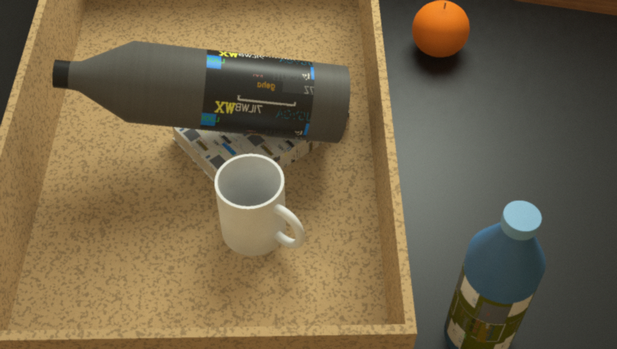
- How far is the spot at x=474, y=81 located from the mug at x=257, y=221?
A: 554 millimeters
B: 383 millimeters
C: 182 millimeters
D: 264 millimeters
- B
- Is the mug at x=257, y=221 more distant from the camera than 2000 millimeters?
A: No
B: Yes
- A
- Depth of the spot at x=307, y=32 minus depth of the bottle at x=214, y=90?
A: 474 millimeters
B: 247 millimeters
- B
- Estimate the distance between the camera and the spot at x=252, y=44.
A: 558 millimeters
B: 1920 millimeters
C: 301 millimeters
D: 1035 millimeters
- D
- What's the z-distance of the spot at x=273, y=172 from the camera?
A: 416 millimeters
B: 810 millimeters
C: 214 millimeters
- B
- What's the 3D distance the spot at x=260, y=20 to the spot at x=364, y=102?
A: 26 millimeters
B: 103 millimeters
C: 51 millimeters
D: 207 millimeters
- D
- Guess how far the spot at x=260, y=20 is from the lens.
A: 2222 millimeters
B: 1065 millimeters
C: 1539 millimeters
- B
- Checking: how far is the spot at x=364, y=102 from my camera right now?
A: 970 millimeters
B: 352 millimeters
C: 1610 millimeters
D: 584 millimeters
- A
